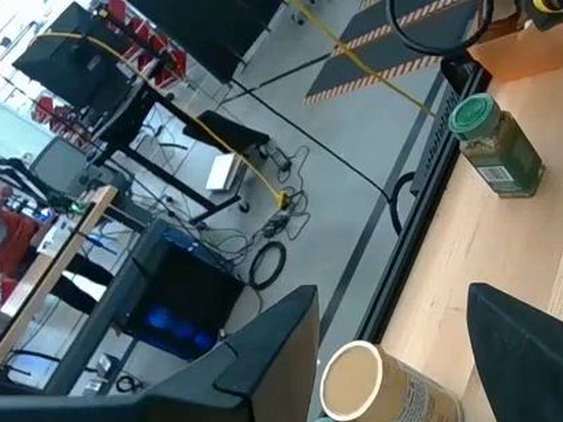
Relative to the gripper, the green-lidded jar at column 497, row 150 is on the right.
The axial distance from the jaws to the green-lidded jar at column 497, row 150 is 301 mm.
